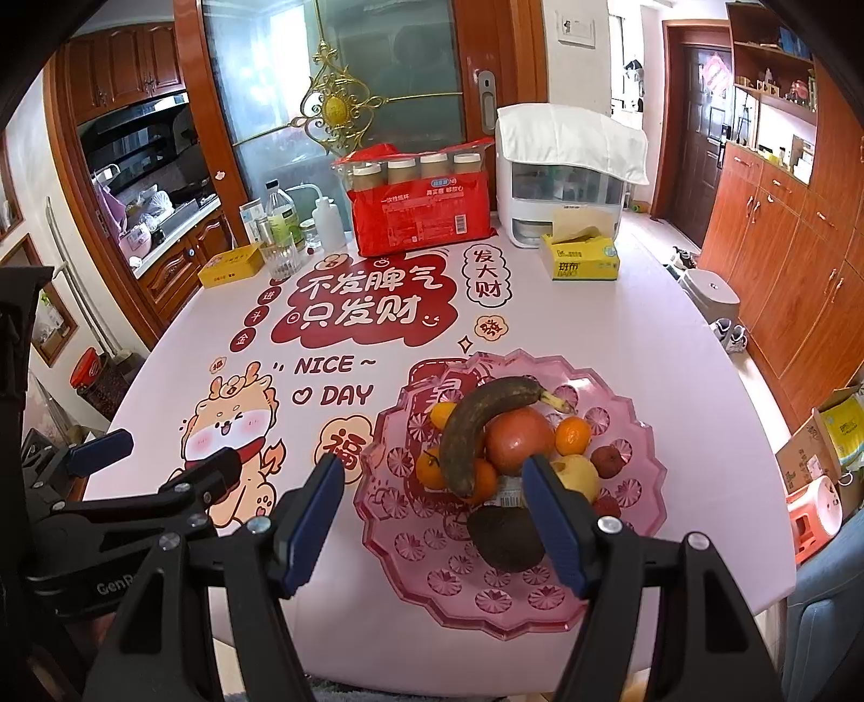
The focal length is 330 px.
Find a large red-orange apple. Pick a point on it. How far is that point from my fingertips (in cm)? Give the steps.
Where the fingertips would meet: at (435, 462), depth: about 12.9 cm
Large red-orange apple: at (517, 438), depth: about 29.0 cm
Ahead = object depth - fingertip depth = 29.0 - 12.9 = 16.1 cm
Right of the fingertips: about 7.6 cm
Down from the fingertips: about 2.4 cm
Straight-line distance = sqrt(ahead^2 + right^2 + down^2) = sqrt(16.1^2 + 7.6^2 + 2.4^2) = 18.0 cm
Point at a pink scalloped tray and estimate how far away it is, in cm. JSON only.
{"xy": [636, 432], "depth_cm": 27.0}
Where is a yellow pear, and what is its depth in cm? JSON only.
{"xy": [579, 476], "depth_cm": 24.9}
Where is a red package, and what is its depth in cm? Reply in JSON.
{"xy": [420, 216], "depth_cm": 60.4}
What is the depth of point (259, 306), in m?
0.60
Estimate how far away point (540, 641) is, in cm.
21.0
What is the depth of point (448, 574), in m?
0.23
